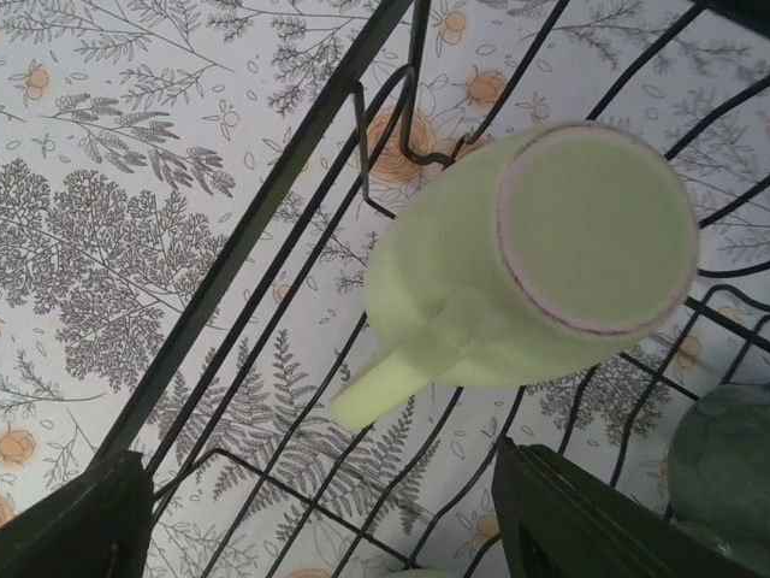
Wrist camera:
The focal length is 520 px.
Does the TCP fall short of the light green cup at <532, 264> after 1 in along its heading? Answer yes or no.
Yes.
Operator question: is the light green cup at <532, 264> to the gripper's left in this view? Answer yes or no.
No.
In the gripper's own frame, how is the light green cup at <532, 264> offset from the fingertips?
Right: 1.9 in, up: 0.9 in and forward: 1.9 in.
